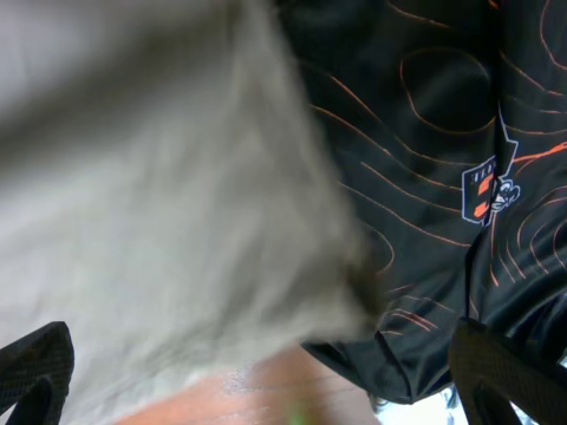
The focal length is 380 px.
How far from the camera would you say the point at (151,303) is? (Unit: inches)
The distance between the lens and the point at (151,303) is 8.3 inches.
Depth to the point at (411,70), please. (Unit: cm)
Along the camera's viewing axis, the point at (411,70) is 14.4 centimetres out.
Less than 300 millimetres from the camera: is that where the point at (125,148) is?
yep
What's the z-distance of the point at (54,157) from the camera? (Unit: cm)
Along the camera's viewing axis, the point at (54,157) is 15.5 centimetres out.
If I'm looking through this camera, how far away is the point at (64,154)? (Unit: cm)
Looking through the camera, the point at (64,154) is about 15.5 centimetres away.
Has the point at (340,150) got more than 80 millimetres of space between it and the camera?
yep
